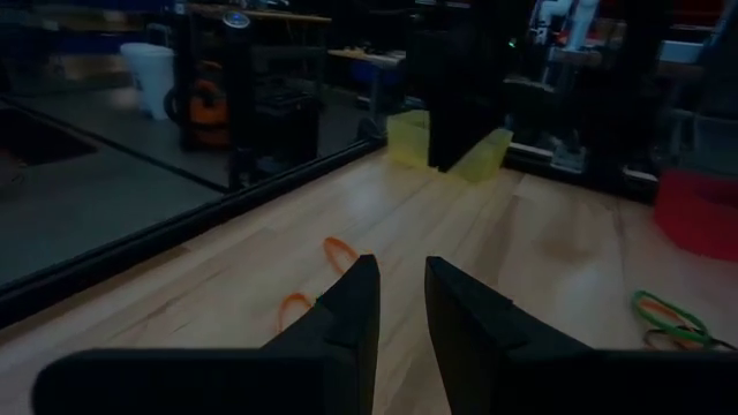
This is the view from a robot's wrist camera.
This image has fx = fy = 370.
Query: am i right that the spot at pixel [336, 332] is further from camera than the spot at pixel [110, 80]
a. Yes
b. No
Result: b
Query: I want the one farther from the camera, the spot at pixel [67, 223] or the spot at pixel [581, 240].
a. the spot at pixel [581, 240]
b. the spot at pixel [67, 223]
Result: b
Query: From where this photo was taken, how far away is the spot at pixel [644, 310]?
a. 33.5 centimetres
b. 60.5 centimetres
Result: a
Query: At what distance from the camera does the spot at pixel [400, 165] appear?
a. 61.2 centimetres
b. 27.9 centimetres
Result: a
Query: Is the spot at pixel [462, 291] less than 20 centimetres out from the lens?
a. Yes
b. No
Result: a
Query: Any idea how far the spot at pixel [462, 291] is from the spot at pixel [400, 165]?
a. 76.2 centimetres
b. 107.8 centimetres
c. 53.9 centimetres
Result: c
